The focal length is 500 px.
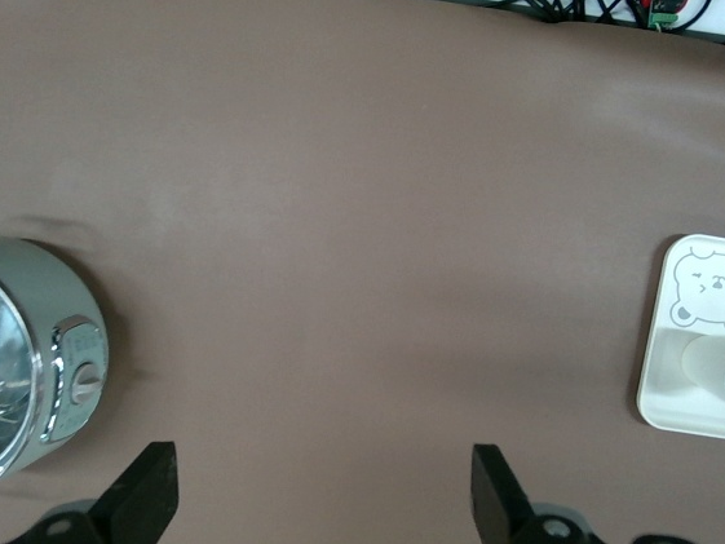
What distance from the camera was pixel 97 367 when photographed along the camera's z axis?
0.496 metres

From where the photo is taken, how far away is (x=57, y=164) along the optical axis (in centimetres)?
55.1

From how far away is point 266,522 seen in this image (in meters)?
0.571

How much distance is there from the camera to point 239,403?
0.565 meters

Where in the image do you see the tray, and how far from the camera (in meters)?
(717, 295), 0.561 meters

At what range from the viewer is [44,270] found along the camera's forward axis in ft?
1.596

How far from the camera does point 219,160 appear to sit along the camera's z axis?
0.553 m

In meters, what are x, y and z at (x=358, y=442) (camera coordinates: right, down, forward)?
(-0.005, 0.195, 0.568)

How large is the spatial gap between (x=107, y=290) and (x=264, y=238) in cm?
18.7

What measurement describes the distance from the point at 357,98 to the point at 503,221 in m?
0.210

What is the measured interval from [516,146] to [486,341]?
0.219m

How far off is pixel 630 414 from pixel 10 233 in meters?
0.731

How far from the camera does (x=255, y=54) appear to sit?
548mm

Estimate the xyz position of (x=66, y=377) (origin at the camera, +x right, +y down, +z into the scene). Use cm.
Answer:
(-27.3, 9.8, 45.3)

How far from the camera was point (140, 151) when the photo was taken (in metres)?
0.551

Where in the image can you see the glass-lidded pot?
(3, 368)
